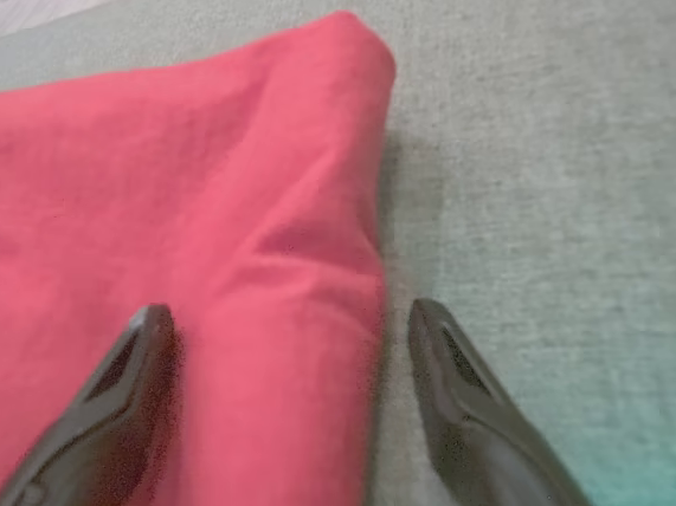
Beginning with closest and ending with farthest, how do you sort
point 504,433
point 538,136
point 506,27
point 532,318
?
point 504,433 → point 532,318 → point 538,136 → point 506,27

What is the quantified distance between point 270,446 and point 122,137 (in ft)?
0.243

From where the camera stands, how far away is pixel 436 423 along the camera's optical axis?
3.28 inches

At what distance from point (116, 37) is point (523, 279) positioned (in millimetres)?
202

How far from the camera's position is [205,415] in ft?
0.274

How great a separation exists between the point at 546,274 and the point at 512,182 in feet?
0.073

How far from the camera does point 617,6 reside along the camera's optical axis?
14.3 centimetres

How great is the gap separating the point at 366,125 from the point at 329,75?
0.013m

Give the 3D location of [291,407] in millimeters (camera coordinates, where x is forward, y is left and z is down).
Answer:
(80, 6, 21)

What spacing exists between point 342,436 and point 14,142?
94 mm

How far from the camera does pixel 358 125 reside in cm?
10.7

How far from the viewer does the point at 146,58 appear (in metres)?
0.208

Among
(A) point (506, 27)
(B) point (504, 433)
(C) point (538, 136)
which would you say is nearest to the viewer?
(B) point (504, 433)

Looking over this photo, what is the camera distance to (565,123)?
0.122m

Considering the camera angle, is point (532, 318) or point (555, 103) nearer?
point (532, 318)

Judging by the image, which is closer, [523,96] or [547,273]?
[547,273]

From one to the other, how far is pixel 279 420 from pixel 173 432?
0.87 inches

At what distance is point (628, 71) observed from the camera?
4.99 inches

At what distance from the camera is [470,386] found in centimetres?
8.4

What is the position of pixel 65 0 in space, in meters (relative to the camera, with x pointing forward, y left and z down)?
(1.344, 0.649, -0.604)

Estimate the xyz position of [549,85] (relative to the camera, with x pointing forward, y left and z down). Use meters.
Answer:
(0.130, -0.045, -0.036)

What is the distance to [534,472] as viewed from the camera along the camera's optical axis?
2.81 inches
